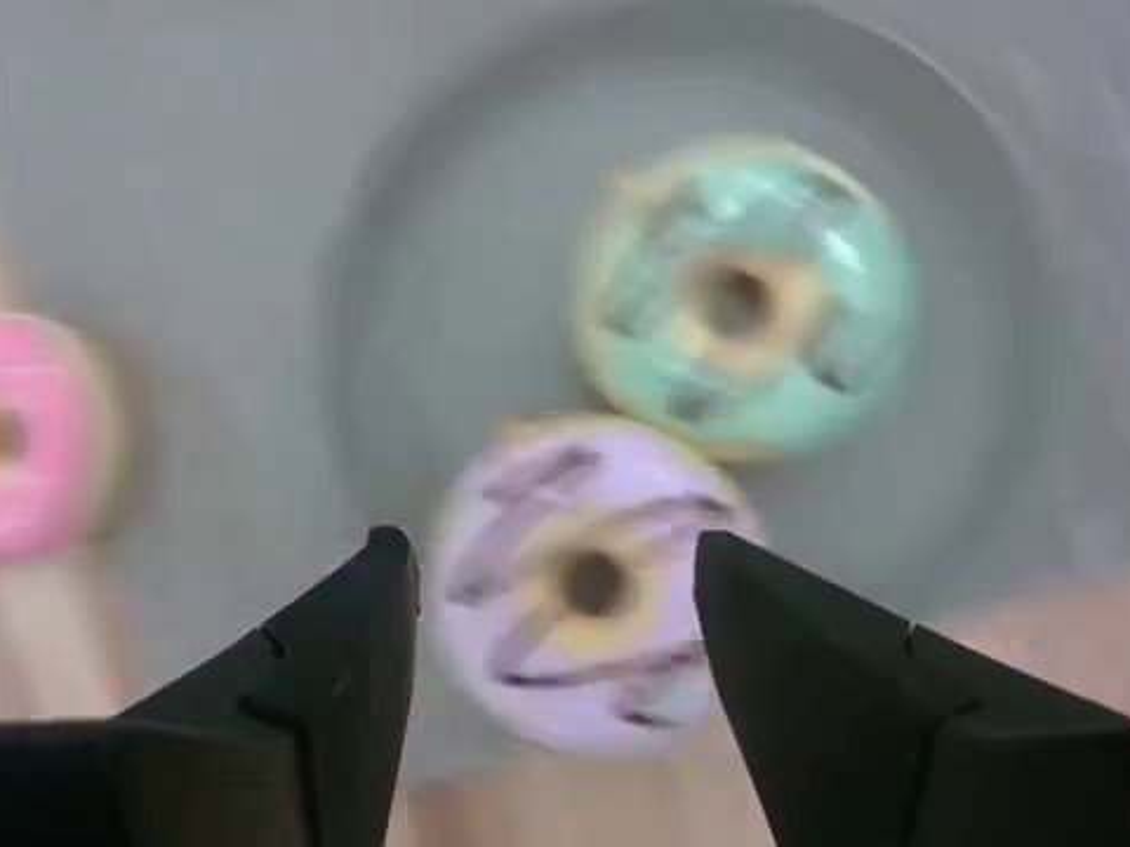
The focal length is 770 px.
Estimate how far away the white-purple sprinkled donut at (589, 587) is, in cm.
18.8
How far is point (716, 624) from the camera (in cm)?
9.7
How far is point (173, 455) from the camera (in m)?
0.258
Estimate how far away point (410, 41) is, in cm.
23.6
